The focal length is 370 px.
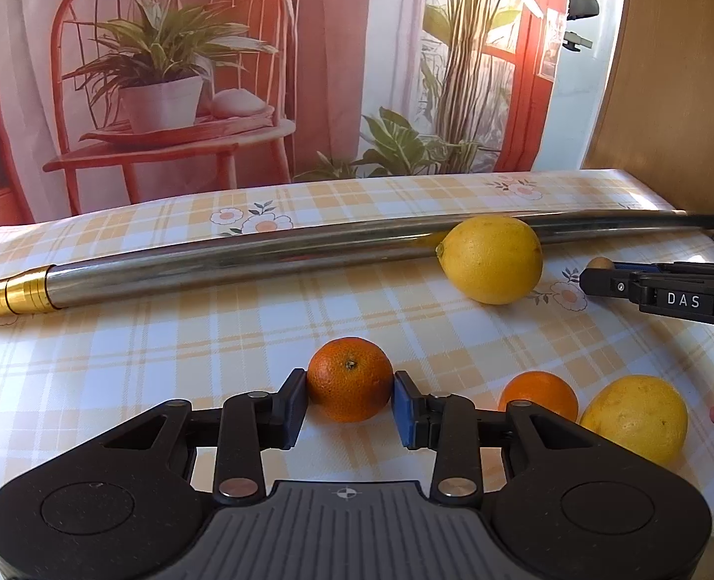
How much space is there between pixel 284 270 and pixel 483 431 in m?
0.160

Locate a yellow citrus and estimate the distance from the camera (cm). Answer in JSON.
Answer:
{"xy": [636, 418], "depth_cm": 11.3}

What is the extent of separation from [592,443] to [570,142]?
1148 millimetres

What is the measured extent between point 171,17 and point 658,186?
0.848m

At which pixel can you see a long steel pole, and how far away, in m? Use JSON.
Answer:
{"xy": [255, 262], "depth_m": 0.214}

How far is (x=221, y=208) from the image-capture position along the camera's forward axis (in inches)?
11.58

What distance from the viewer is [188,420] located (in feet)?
0.278

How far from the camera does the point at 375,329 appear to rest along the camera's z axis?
20.5cm

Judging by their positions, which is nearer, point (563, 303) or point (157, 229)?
point (563, 303)

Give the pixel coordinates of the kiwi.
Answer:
(600, 264)

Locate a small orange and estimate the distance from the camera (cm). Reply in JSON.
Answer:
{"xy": [348, 381], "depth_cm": 13.7}

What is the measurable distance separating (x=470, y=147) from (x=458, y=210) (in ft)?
1.361

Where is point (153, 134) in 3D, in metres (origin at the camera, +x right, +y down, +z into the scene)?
(-0.333, -0.256, 0.508)

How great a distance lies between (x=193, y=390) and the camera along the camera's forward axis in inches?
6.52

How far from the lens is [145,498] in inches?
2.03

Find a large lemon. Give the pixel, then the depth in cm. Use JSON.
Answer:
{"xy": [491, 259], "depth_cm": 19.5}

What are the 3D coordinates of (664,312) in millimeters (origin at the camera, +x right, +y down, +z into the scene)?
(172, 13, 154)

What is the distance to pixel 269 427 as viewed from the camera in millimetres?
96

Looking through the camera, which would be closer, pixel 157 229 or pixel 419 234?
pixel 419 234

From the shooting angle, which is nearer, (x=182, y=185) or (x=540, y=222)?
(x=540, y=222)

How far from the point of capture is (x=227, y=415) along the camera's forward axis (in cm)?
8.7

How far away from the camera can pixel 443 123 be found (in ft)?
2.025
